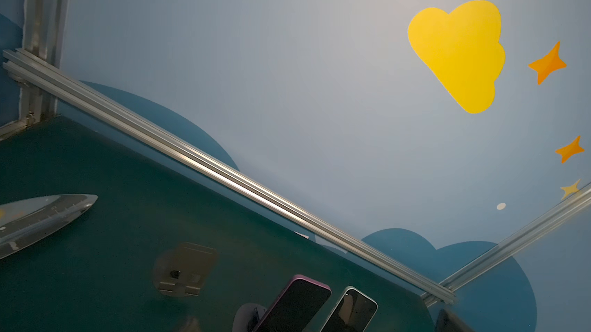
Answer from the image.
**Question:** Find the depth of the phone stand at (249, 314).
1: 419 mm 2: 130 mm 3: 72 mm 4: 233 mm
**Answer:** 1

**Question:** For the next grasp on the phone stand at (249, 314), shift left or shift right?
1: right 2: left
**Answer:** 2

